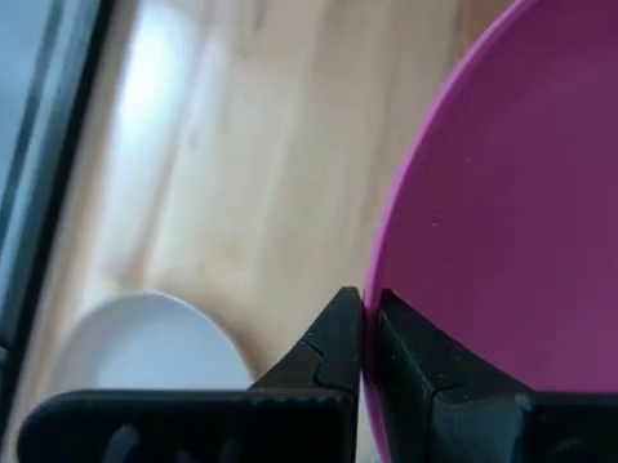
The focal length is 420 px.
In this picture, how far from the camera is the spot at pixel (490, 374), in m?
Approx. 0.061 m
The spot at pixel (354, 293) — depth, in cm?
Approx. 10.1 cm
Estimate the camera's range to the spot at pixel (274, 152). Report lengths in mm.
Approx. 295 mm
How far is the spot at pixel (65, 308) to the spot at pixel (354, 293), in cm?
Approx. 32.9 cm
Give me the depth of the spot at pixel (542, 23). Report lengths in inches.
Approx. 4.0 in
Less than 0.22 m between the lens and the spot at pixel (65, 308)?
No
